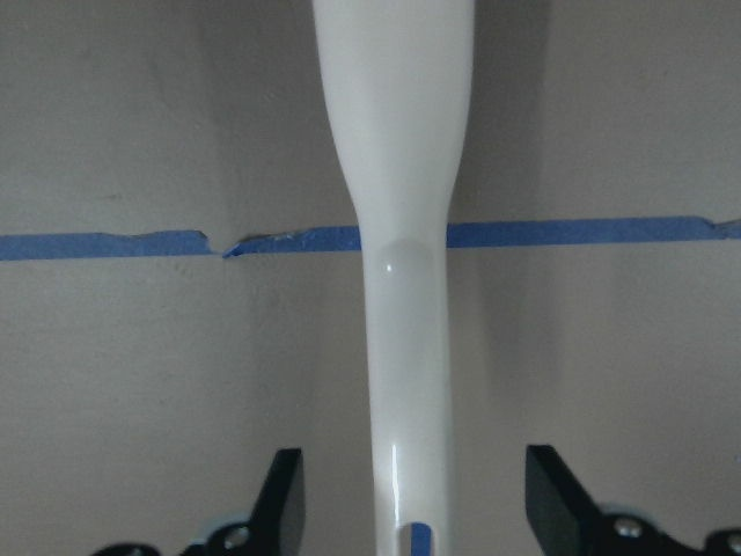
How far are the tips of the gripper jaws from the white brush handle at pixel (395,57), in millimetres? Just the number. 116
